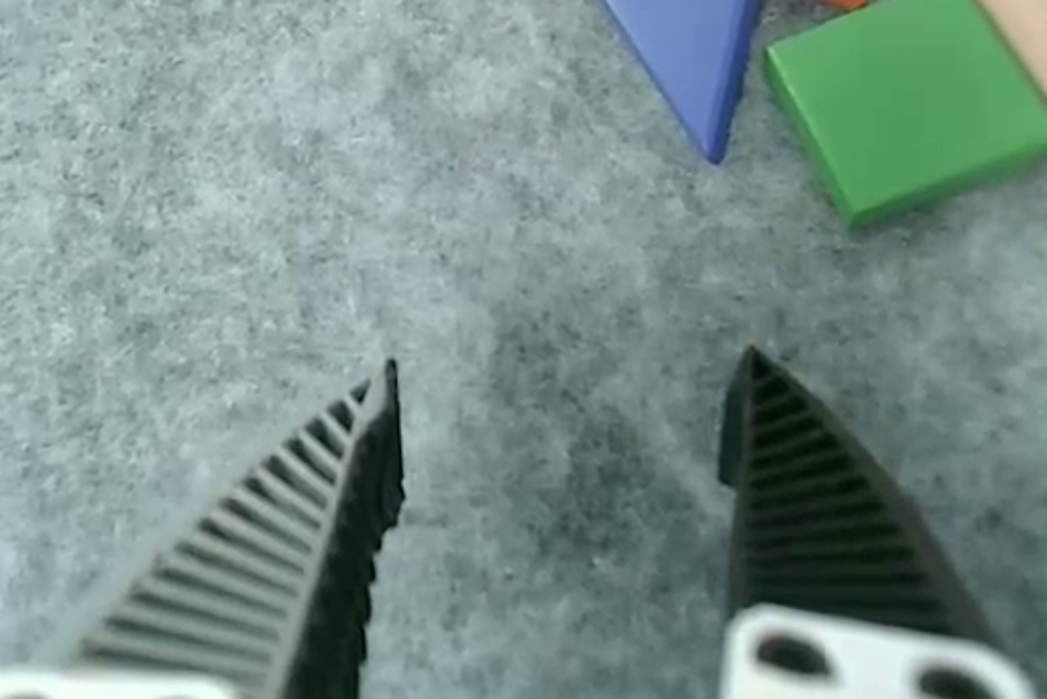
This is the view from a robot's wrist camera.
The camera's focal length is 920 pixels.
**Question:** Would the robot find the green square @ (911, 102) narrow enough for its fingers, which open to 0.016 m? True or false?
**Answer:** false

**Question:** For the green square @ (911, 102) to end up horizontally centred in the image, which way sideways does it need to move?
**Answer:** left

